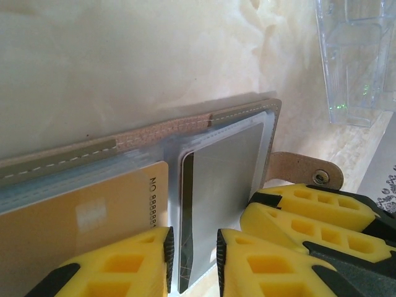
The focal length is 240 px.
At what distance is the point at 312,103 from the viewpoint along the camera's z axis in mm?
184

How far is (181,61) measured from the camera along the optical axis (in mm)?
87

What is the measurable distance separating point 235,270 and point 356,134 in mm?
339

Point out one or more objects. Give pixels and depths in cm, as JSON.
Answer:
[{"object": "gold card", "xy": [80, 217], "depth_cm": 6.9}]

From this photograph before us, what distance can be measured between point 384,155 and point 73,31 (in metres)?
0.660

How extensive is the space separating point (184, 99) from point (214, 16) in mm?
32

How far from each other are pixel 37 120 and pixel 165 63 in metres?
0.043

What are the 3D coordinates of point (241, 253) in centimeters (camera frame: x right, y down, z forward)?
(1.4, 3.0, 6.9)

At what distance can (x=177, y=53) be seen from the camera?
0.278 feet

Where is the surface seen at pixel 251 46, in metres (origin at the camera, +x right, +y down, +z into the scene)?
(0.026, -0.048, 0.110)

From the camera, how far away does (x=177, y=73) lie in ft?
0.289

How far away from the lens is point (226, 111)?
4.52 inches

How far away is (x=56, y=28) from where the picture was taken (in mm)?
59

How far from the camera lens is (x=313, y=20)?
0.457 feet

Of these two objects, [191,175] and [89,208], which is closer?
[89,208]

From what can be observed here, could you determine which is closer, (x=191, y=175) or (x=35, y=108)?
(x=35, y=108)

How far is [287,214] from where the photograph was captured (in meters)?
0.122

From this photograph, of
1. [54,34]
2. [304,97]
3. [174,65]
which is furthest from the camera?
[304,97]
